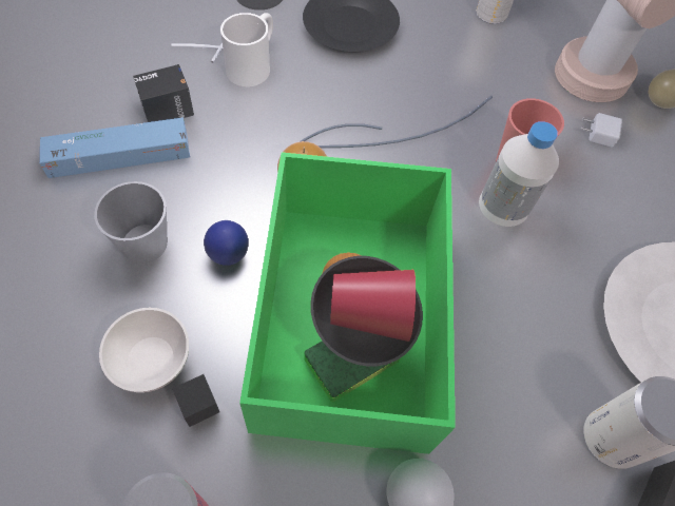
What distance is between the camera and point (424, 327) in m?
0.728

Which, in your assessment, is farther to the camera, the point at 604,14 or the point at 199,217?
the point at 604,14

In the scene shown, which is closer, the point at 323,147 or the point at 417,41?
the point at 323,147

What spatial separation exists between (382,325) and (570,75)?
0.561 meters

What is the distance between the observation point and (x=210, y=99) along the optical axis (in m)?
0.894

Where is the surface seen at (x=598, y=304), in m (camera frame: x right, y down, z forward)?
(0.326, 0.064, 0.763)

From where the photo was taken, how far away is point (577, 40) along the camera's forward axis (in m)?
0.954

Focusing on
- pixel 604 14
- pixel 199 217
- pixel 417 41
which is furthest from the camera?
pixel 417 41

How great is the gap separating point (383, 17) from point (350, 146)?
27.8cm

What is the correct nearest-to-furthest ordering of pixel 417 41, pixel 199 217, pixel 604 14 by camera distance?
1. pixel 199 217
2. pixel 604 14
3. pixel 417 41

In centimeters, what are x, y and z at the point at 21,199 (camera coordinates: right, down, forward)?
(-42.8, -7.2, 78.5)

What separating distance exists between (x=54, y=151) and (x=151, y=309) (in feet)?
0.931

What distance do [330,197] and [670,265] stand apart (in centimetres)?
44.3

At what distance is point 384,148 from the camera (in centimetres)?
86.8

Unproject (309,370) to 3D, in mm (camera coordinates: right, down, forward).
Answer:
(-33, 137, 691)

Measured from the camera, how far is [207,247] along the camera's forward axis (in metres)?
0.720

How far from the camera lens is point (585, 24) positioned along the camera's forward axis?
3.369 ft

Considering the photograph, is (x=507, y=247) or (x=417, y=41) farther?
(x=417, y=41)

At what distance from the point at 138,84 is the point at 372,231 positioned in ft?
1.274

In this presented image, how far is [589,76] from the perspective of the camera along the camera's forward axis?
915 mm

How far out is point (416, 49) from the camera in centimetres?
97.5

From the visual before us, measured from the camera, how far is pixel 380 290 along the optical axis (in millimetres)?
599

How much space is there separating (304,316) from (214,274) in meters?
0.128
